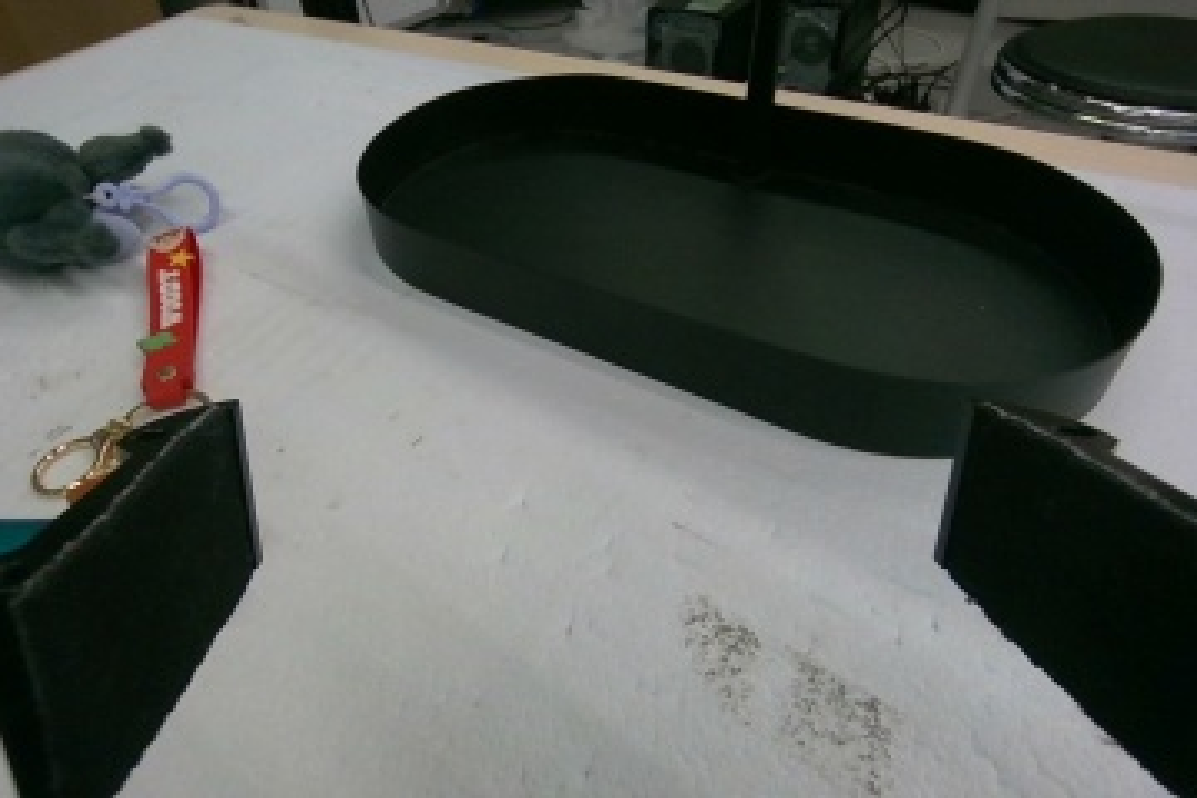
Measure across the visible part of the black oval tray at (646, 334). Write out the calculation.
Actual span ≈ 29.1 cm
Opposite edges: (456, 92), (1128, 347)
Apparent span = √((1128 - 456)² + (347 - 92)²) = 719 px
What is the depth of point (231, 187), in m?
0.37
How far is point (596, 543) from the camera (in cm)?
19.6
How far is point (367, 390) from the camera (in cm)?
24.9
